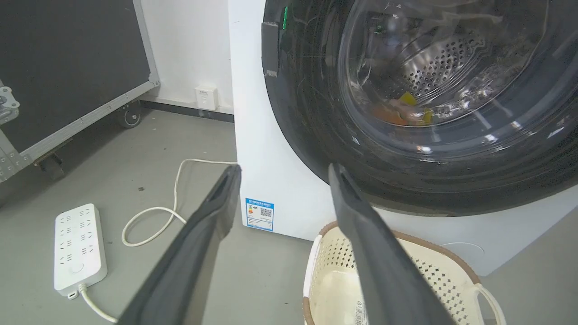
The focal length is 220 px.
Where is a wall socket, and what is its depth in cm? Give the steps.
Position in the image: (207, 97)
Endpoints: (206, 86), (207, 109)
Span in the image = sqrt((207 - 206)**2 + (109 - 86)**2) = 23 px
Actual span ~ 10.8 cm
Depth = focal length * actual span / span in the image = 220 * 10.8 / 23 = 103.3 cm
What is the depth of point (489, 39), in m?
0.281
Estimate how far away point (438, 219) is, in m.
0.427
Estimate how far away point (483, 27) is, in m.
0.276
